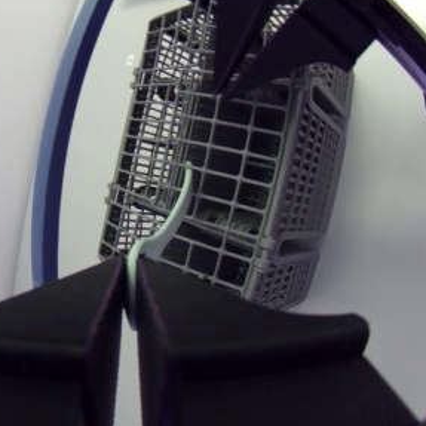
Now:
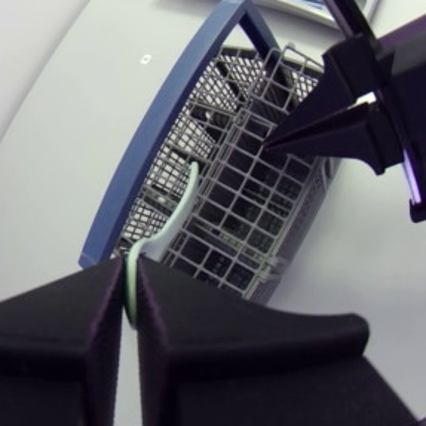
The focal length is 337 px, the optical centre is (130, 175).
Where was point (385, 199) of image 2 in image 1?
[417, 111]
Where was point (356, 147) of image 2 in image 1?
[304, 37]
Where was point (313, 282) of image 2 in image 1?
[363, 240]
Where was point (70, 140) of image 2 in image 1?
[85, 164]
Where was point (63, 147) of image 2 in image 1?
[81, 174]
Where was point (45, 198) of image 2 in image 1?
[77, 228]
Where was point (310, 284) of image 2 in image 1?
[360, 243]
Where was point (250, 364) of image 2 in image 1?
on the gripper
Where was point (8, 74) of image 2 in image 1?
[16, 121]
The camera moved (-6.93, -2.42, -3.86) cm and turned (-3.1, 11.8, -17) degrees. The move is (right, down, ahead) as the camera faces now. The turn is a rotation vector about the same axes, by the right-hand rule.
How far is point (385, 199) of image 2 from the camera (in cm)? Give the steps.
In image 1: (417, 111)
Lens distortion: too large to triangulate
Estimated depth ≈ 27.0 cm
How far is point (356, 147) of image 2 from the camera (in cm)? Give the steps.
In image 1: (304, 37)
Lens distortion: too large to triangulate
Estimated depth ≈ 15.4 cm
